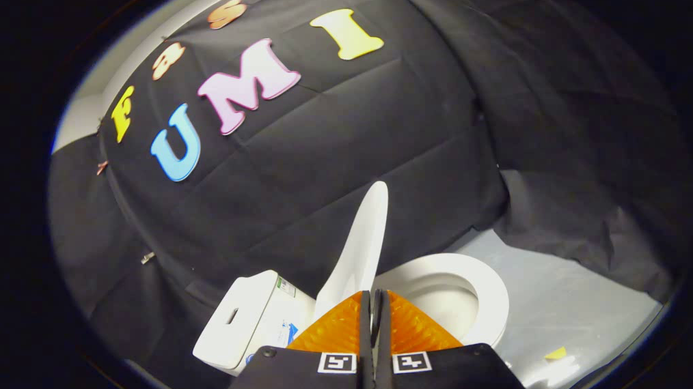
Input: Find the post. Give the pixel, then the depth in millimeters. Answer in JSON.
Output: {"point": null, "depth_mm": null}
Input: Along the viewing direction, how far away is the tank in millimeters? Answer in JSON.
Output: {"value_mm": 372}
